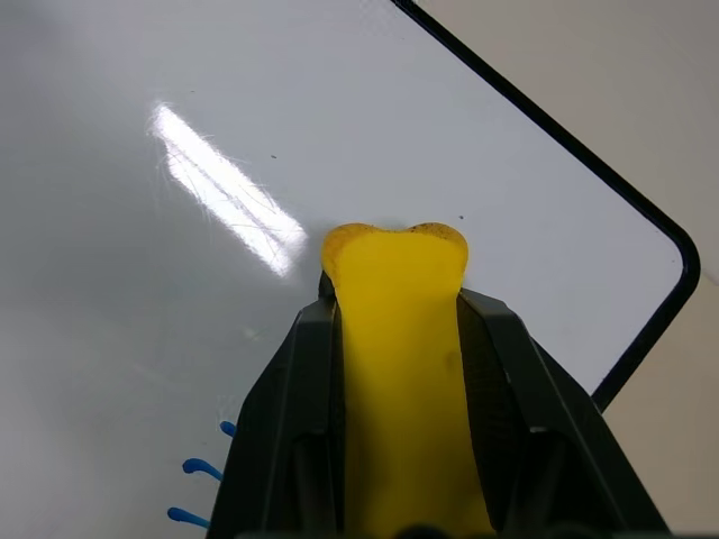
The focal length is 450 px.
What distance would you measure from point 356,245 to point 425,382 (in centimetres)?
3.3

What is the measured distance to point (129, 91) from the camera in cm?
12.7

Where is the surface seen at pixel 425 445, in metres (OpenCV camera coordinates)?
(0.014, 0.034, 0.086)

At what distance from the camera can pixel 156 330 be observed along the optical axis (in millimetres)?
115

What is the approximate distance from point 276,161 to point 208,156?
0.063 ft

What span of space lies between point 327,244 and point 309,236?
0.074 ft

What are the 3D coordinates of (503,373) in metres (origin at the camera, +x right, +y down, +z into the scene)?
(0.023, 0.016, 0.069)

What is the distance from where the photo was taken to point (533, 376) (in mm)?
68

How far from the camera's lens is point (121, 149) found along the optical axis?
123mm

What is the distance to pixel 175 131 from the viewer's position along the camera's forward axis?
0.412ft

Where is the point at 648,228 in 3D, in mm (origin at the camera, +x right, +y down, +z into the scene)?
(82, -11, 123)

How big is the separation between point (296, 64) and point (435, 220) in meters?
0.062

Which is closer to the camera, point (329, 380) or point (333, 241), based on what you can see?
point (329, 380)

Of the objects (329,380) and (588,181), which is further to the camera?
(588,181)

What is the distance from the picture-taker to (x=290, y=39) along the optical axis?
133 mm

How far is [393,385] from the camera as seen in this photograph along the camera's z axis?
0.293ft

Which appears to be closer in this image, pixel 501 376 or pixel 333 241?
pixel 501 376

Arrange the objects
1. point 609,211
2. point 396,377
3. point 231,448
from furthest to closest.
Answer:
point 609,211 > point 396,377 > point 231,448

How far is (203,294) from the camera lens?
11.8 centimetres

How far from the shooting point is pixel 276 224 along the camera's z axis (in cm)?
12.4

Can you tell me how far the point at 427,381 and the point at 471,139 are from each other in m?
0.074

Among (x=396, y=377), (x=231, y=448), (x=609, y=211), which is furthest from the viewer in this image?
(x=609, y=211)
